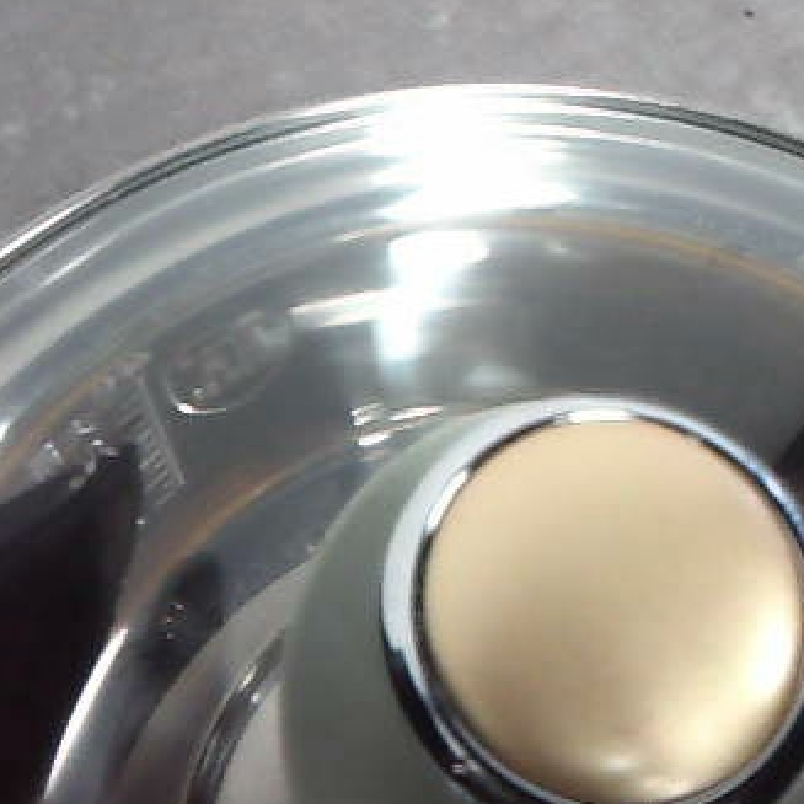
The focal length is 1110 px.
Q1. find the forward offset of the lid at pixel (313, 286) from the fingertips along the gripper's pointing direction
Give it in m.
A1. 0.071 m along the approach axis.

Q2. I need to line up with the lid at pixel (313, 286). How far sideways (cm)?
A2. 3.7 cm left.

